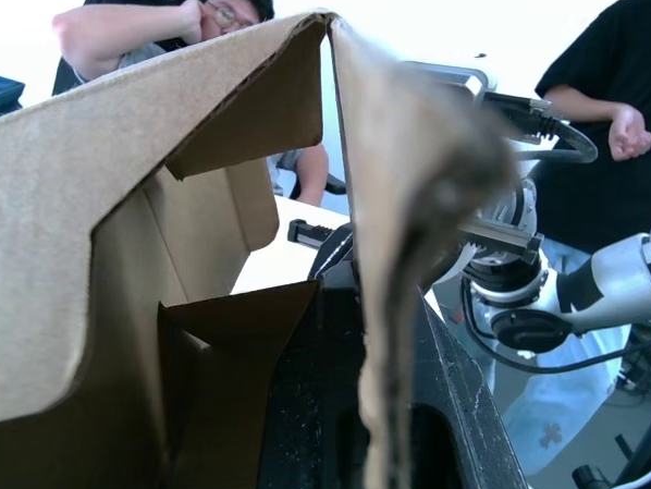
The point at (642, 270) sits 30.5 cm from the camera.
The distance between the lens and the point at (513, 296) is 36.1 cm.
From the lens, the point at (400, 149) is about 6.6 cm away.
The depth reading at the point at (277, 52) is 6.3 cm.
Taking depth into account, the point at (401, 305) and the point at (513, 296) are 32.8 cm apart.
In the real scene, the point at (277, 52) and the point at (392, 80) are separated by 1.9 cm, point to point.
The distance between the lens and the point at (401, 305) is 6.8 cm.
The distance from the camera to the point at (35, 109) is 5.7 cm.
